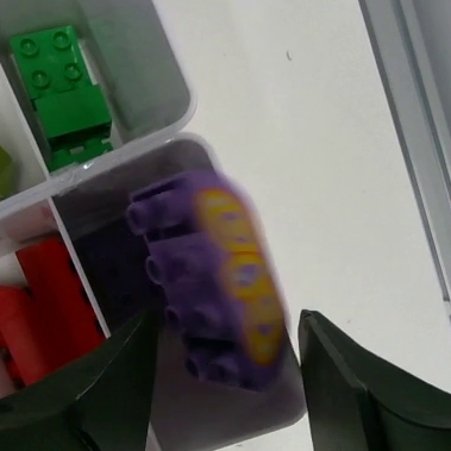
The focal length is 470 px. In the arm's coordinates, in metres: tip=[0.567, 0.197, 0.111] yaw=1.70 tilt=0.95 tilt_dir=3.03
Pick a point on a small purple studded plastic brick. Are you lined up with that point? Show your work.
Small purple studded plastic brick: pixel (207, 263)
Going straight down, the gripper lands at: (227, 324)
Gap right in the image ≈ -0.013 m
Gap up in the image ≈ 0.019 m
Image right, in the arm's axes = (cos(yaw), sin(yaw)) = (cos(1.70), sin(1.70)) = (-0.129, 0.992)
Image up, in the arm's axes = (-sin(yaw), cos(yaw)) = (-0.992, -0.129)
Move = gap right × image right + gap up × image up = -0.013 × (-0.129, 0.992) + 0.019 × (-0.992, -0.129) = (-0.017, -0.015) m
Target = tip + move = (0.567, 0.197) + (-0.017, -0.015) = (0.550, 0.182) m
Distance to move = √((-0.017)² + (-0.015)²) = 0.023 m
Lined up (within 0.02 m)? 0.023 ≥ 0.02, so no
